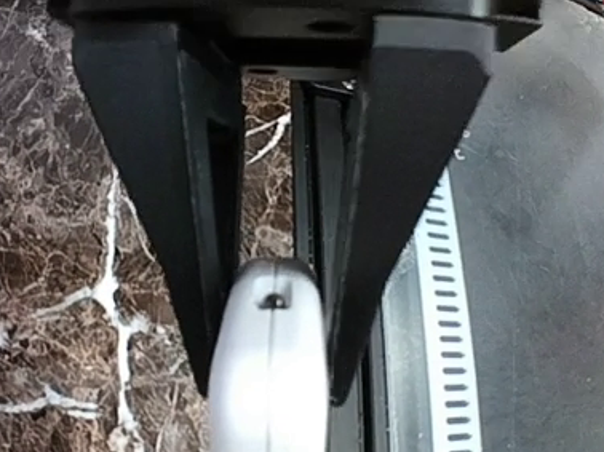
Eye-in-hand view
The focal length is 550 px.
distance camera to the spot at pixel 47,166: 12.3 inches
est. distance the spot at pixel 387,42 to the spot at pixel 47,166: 11.4 inches
the spot at pixel 125,401 camera depth: 10.7 inches
far object the spot at pixel 197,237 vs the spot at pixel 282,414: The spot at pixel 197,237
the spot at pixel 197,237 to the spot at pixel 149,416 dist: 8.4 inches
measured depth of the spot at pixel 149,416: 10.7 inches
the spot at pixel 282,414 to the spot at pixel 146,425 straight line: 9.0 inches
farther of the spot at pixel 387,42 and the spot at pixel 146,425: The spot at pixel 146,425
